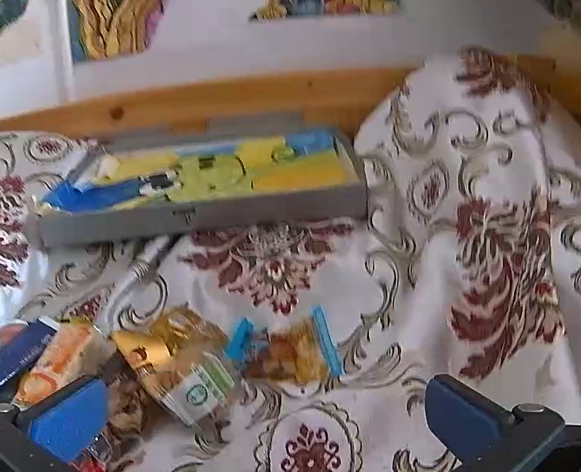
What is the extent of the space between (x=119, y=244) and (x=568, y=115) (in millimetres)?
551

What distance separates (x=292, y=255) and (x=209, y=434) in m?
0.193

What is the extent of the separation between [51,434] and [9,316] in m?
0.425

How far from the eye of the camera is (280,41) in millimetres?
732

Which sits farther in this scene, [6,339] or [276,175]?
[276,175]

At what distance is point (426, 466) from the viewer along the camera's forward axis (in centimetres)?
25.3

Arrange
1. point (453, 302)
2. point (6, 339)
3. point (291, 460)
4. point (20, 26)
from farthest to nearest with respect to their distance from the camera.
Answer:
point (20, 26), point (6, 339), point (453, 302), point (291, 460)

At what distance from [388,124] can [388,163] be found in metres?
0.067

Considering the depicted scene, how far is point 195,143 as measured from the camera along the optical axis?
710 mm

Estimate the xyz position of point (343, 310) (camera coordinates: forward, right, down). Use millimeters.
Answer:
(411, 45, 63)

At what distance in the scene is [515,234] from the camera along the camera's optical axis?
0.360 metres

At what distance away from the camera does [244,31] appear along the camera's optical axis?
0.724m

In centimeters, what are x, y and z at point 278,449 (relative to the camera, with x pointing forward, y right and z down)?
(26.2, -0.6, 12.1)

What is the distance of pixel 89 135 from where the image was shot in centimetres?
69.5

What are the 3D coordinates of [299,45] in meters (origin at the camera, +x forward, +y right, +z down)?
(0.736, 0.017, -0.301)

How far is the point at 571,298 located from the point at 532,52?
629mm

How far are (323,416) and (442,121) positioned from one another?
35.6 centimetres

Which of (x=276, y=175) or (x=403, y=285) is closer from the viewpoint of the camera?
(x=403, y=285)

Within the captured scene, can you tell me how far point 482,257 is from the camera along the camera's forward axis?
0.368 meters

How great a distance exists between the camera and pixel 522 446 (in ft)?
0.237

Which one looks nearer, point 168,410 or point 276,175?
point 168,410

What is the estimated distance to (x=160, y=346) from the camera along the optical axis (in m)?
0.332

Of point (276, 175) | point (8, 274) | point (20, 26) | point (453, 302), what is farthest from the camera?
point (20, 26)
